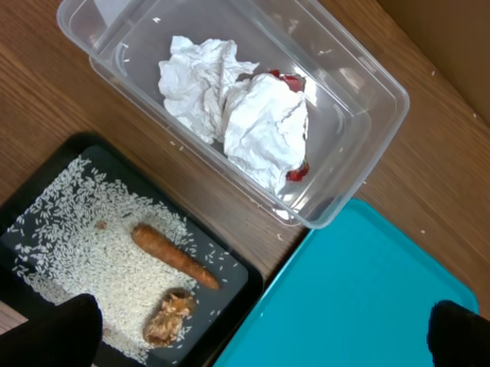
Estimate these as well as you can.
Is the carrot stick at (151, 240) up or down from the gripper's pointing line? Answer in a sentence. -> For pointing at the carrot stick at (151, 240), the required vertical shift in the tool frame is down.
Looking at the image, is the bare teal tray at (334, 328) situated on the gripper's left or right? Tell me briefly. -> right
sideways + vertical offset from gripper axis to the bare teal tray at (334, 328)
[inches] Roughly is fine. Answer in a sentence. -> Go 4 inches to the right and 12 inches down.
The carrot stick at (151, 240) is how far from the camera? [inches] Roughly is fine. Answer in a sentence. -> Its depth is about 15 inches.
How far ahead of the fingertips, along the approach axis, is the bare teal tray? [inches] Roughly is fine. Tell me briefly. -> Close to 11 inches.
